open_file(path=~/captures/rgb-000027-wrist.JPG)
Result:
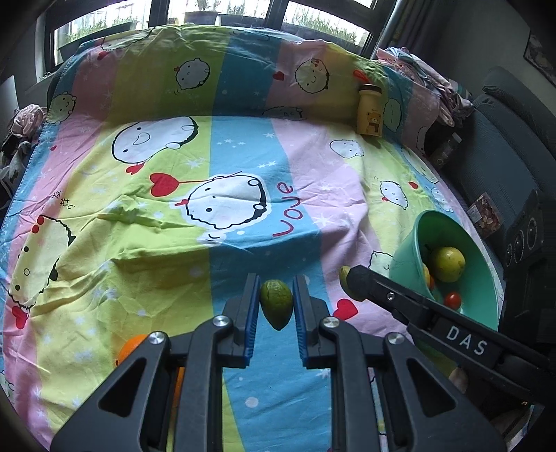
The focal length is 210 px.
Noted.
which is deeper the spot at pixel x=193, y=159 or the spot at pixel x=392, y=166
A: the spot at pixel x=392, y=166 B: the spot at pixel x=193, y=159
A
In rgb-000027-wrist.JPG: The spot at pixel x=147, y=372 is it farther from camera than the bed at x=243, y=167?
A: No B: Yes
A
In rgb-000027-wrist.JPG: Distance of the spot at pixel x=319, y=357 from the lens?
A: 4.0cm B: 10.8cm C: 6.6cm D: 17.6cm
C
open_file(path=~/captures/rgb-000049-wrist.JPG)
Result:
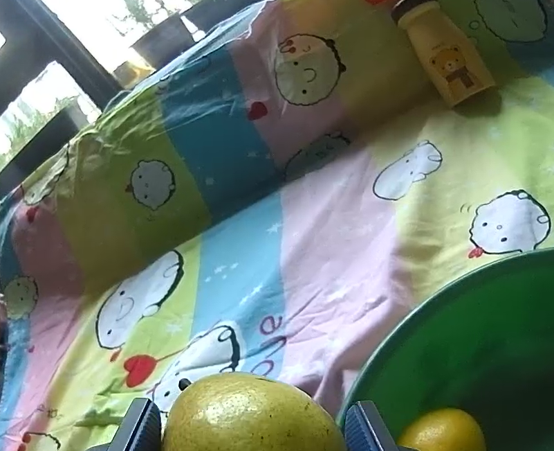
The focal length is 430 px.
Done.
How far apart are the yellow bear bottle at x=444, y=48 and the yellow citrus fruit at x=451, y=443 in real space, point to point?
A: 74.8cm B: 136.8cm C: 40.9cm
C
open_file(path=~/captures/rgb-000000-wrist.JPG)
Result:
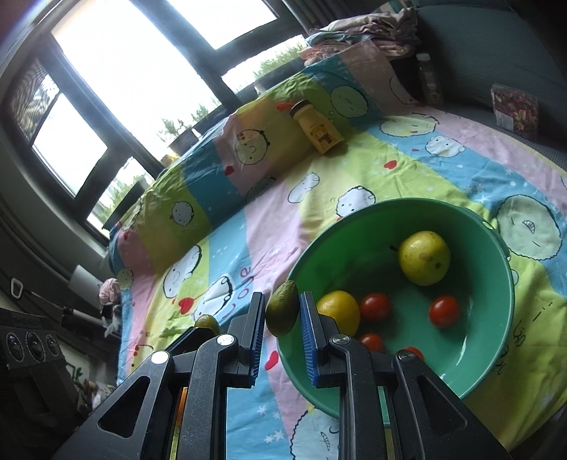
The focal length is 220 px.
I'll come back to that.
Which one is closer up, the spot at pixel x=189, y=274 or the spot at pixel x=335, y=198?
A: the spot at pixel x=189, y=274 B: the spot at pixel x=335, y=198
B
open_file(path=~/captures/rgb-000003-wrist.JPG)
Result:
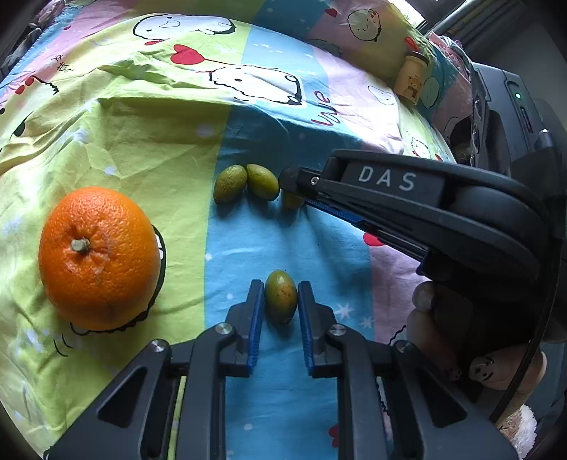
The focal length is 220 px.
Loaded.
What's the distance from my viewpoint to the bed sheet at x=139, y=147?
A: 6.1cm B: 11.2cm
B
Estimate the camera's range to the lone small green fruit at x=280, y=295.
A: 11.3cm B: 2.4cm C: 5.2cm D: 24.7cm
A
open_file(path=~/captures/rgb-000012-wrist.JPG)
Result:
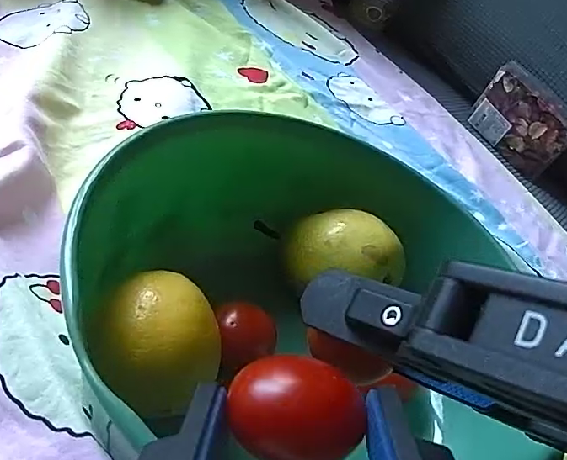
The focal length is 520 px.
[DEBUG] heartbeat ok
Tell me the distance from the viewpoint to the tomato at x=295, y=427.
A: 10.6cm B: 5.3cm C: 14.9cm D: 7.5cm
A
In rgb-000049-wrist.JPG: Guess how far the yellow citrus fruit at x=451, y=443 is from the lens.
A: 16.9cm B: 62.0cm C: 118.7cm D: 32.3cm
A
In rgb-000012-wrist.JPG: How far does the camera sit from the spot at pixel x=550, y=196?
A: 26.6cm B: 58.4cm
B
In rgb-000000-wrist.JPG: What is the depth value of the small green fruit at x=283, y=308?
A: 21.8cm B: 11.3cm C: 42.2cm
B
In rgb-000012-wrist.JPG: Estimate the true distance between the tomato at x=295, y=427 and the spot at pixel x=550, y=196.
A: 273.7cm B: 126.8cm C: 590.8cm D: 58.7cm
D
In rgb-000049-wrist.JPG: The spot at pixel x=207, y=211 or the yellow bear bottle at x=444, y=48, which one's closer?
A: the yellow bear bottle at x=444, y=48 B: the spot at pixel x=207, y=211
A
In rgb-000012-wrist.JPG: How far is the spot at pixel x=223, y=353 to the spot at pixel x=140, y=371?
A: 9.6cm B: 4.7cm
B
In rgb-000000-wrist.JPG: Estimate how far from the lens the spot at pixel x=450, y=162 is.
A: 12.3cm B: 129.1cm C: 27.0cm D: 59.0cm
C
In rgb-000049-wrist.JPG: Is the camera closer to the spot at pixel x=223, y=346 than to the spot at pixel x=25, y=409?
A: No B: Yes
B
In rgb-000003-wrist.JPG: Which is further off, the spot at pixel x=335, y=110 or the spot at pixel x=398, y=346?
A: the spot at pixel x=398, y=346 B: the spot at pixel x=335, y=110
B
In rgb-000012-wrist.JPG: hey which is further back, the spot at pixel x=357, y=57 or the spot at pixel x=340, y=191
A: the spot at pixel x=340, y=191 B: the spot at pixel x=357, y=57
B
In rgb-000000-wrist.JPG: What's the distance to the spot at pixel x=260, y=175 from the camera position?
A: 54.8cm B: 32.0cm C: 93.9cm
A
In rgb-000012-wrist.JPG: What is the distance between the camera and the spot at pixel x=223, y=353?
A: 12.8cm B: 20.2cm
B
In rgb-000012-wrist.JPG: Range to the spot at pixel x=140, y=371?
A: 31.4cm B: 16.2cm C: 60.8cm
B
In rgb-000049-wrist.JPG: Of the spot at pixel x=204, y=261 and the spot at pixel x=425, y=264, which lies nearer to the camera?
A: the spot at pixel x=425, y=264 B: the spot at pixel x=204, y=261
A
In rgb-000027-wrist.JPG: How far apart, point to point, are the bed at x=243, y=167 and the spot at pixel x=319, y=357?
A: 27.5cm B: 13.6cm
A
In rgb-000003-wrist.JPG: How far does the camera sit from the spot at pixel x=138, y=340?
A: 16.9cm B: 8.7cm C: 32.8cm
B
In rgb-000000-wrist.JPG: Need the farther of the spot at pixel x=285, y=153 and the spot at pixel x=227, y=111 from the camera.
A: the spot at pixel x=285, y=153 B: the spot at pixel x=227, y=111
B
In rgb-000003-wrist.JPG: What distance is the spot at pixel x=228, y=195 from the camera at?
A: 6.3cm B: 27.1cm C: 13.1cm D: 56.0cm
C
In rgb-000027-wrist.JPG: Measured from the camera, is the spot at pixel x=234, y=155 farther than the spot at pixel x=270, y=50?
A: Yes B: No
B
